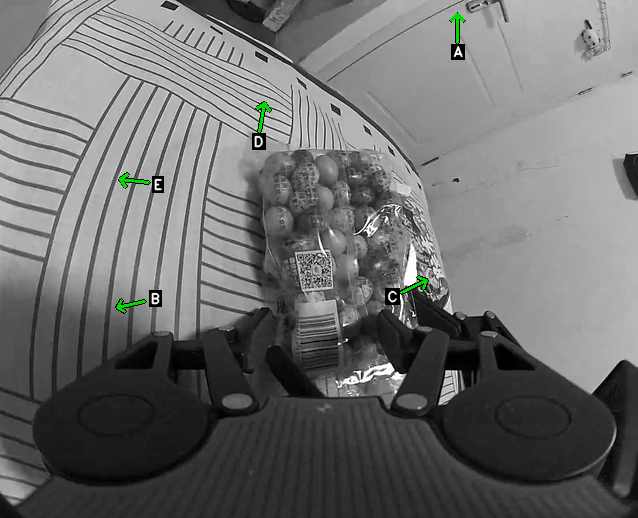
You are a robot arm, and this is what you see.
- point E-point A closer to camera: Point E.
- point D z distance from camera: 22.3 centimeters.
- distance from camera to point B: 10.1 centimeters.
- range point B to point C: 20.2 centimeters.
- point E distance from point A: 121.4 centimeters.
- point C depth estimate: 21.8 centimeters.
